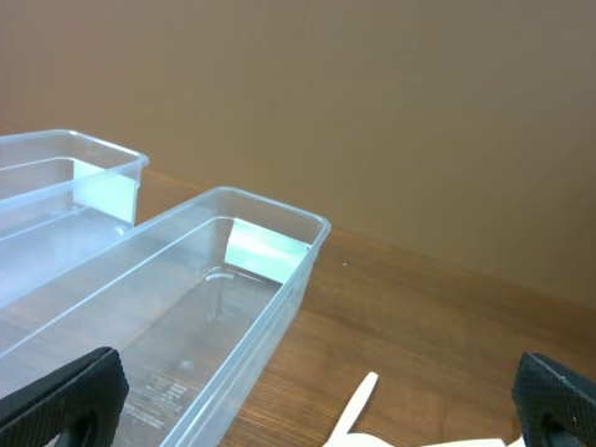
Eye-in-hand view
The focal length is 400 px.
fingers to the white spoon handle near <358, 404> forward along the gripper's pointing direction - 170 millimeters.
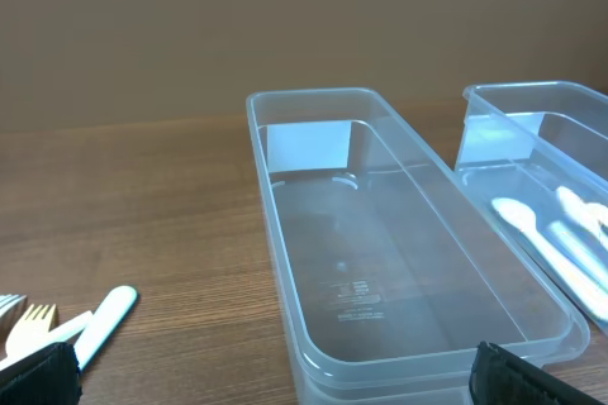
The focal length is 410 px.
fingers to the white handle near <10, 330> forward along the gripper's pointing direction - 159 millimeters.
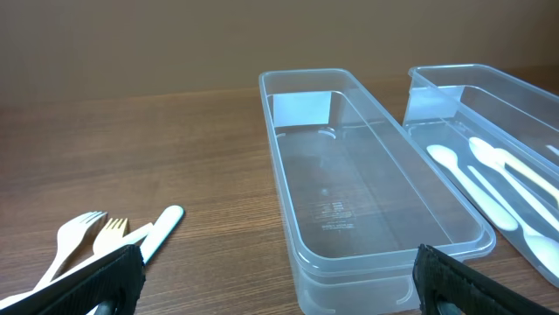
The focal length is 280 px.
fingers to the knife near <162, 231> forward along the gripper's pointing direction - 161 millimeters.
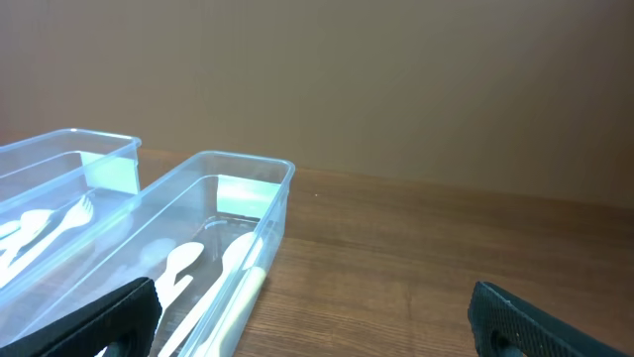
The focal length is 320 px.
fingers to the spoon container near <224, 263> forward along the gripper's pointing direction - 219 millimeters.
